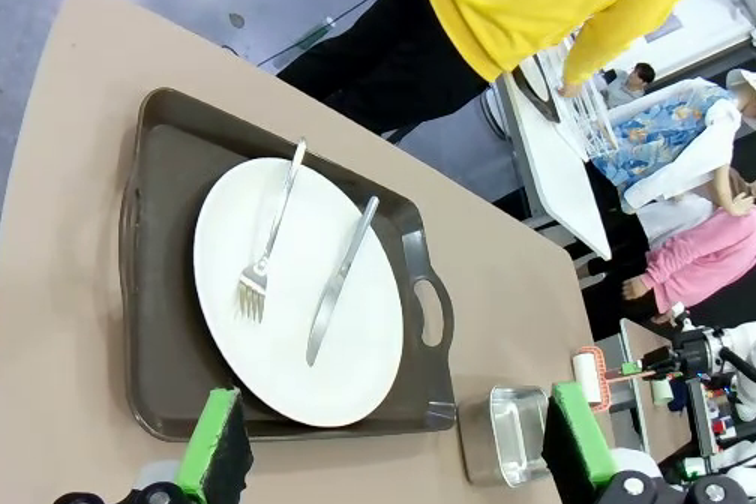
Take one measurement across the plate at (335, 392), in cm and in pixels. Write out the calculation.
Real size ≈ 25.0 cm
Edges: (241, 165), (354, 420)
Size in pixels = sqrt((354 - 241)^2 + (420 - 165)^2) = 279 px
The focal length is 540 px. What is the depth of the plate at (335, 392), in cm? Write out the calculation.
Depth = focal length * real size / size in pixels = 540 * 25.0 / 279 = 48.4 cm
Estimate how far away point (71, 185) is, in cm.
35.6
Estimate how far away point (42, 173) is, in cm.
33.9
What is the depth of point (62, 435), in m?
0.29
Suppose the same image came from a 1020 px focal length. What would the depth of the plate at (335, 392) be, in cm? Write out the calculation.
Depth = focal length * real size / size in pixels = 1020 * 25.0 / 279 = 91.4 cm
